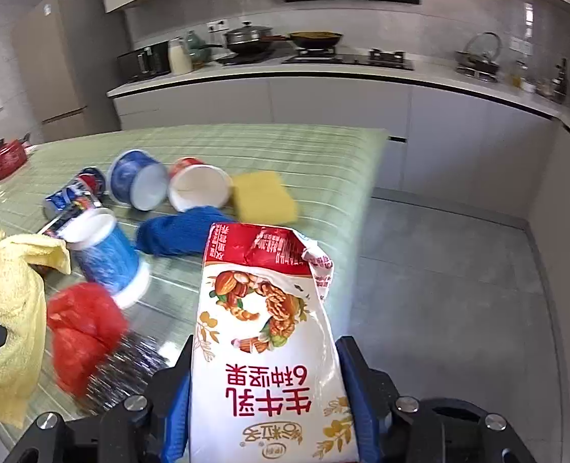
Say the depth of the blue cloth at (x=179, y=230). (Unit: metres)
0.306 m.
Distance of the red bag at (x=82, y=329) from the lens? (Unit: metres)
0.205 m.
Please tell me the depth of the yellow sponge at (x=263, y=197) as seen from the camera. (Unit: metres)
0.356 m.
Which is the closer of the two, the surface at (x=188, y=118) or the surface at (x=231, y=326)?
The surface at (x=231, y=326).
Range to the surface at (x=88, y=266)? (Unit: metres)
0.239 m.
Estimate the camera's range to the surface at (x=225, y=5). (Unit: metres)
1.805 m.
